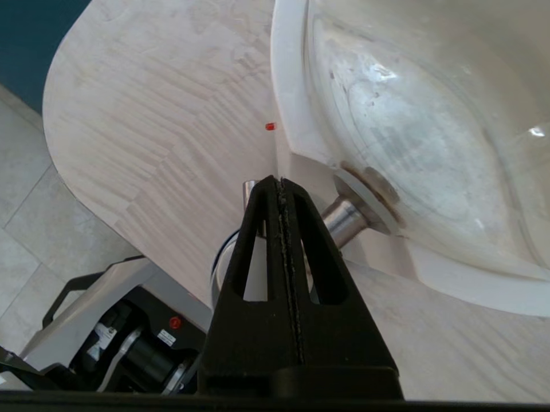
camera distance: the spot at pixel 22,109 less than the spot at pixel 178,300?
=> no
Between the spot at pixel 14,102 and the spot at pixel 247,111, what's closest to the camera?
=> the spot at pixel 247,111
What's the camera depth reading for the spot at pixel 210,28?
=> 40.4 centimetres
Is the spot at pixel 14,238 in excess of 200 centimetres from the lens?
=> no
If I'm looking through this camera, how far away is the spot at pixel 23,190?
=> 119.6 centimetres
